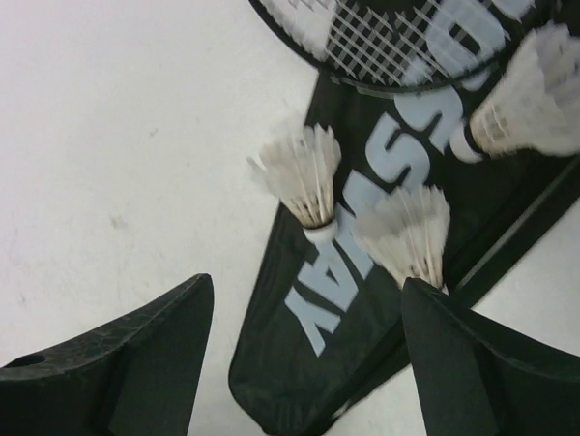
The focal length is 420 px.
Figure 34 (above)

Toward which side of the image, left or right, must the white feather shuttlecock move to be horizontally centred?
left

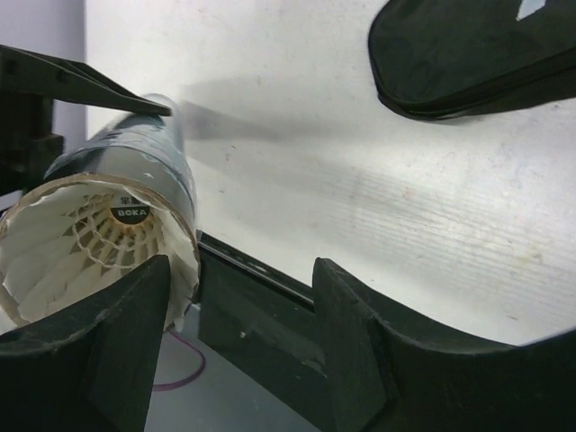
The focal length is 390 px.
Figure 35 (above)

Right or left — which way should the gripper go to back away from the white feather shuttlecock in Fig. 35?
right

